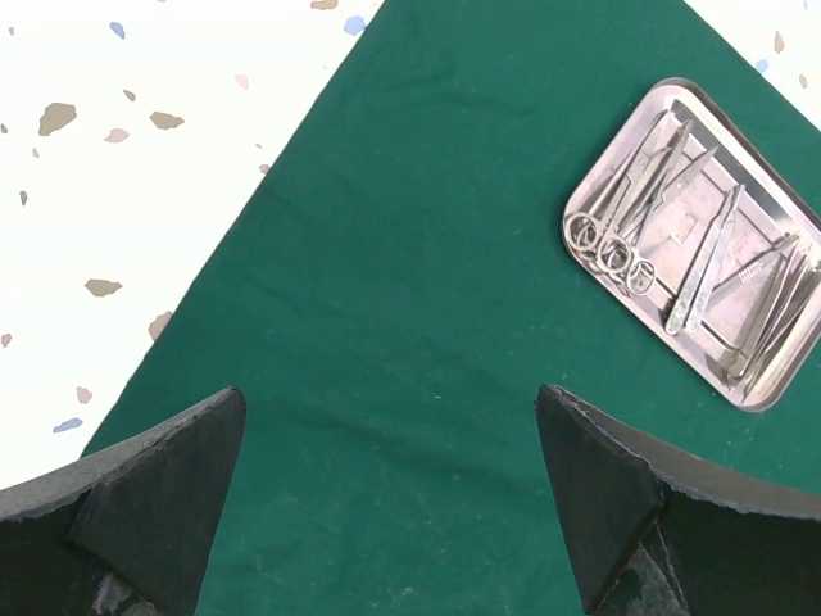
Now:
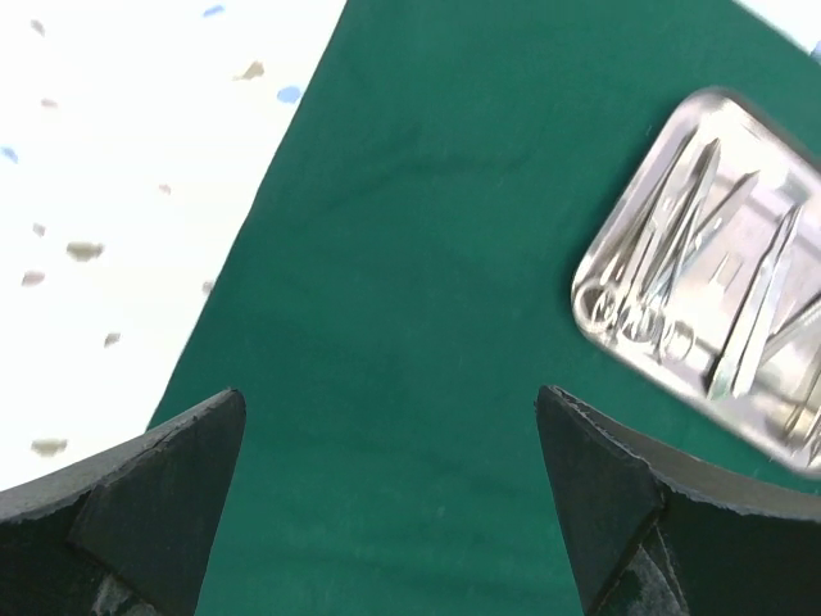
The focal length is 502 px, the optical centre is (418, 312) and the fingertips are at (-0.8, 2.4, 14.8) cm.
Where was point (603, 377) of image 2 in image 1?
[582, 297]
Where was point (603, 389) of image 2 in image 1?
[582, 308]
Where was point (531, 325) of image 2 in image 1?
[528, 242]
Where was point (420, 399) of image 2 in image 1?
[430, 292]
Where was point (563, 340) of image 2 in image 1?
[553, 259]
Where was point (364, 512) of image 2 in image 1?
[371, 386]
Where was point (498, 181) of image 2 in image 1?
[512, 120]
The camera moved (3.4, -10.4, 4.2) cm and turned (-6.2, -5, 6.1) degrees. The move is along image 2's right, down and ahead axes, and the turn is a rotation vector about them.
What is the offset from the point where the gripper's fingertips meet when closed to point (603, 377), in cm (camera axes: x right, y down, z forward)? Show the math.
In image 1: (582, 297)
Lens distortion: small
Corrected for the turn = (582, 297) rotated by (6.2, 5, -6.1) degrees = (629, 220)
Parallax in y = 220 − 377 = -157 px
Pixels from centre = 220 − 312 = -92 px
Depth = (focal length × move down − pixels from centre × move ahead) / parallax = (502 × (-10.4) − (-92) × 4.2) / (-157) = (-5220.8 − (-386.4)) / (-157) = -4834.4 / (-157) = 30.8 cm
Right of the camera = (x − centre x) × depth / focal length = (603 − 418) × 30.8 / 502 = 11.4 cm
Down from the camera = (y − centre y) × depth / focal length = (377 − 312) × 30.8 / 502 = 4.0 cm
From the fingertips = (right, down, depth) − fingertips = (11.4, 4.0, 30.8) − (-0.8, 2.4, 14.8) = (12.2, 1.6, 16.0) cm
Would closing now pinch that exact spot? no
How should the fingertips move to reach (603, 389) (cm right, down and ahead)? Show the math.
In image 1: (582, 308)
Lens distortion: small
Corrected for the turn = (582, 308) rotated by (6.2, 5, -6.1) degrees = (629, 232)
Parallax in y = 232 − 389 = -157 px
Pixels from centre = 232 − 312 = -80 px
Depth = (focal length × move down − pixels from centre × move ahead) / parallax = (502 × (-10.4) − (-80) × 4.2) / (-157) = (-5220.8 − (-336)) / (-157) = -4884.8 / (-157) = 31.1 cm
Right of the camera = (x − centre x) × depth / focal length = (603 − 418) × 31.1 / 502 = 11.5 cm
Down from the camera = (y − centre y) × depth / focal length = (389 − 312) × 31.1 / 502 = 4.8 cm
From the fingertips = (right, down, depth) − fingertips = (11.5, 4.8, 31.1) − (-0.8, 2.4, 14.8) = (12.3, 2.4, 16.3) cm
Would closing now pinch that exact spot? no
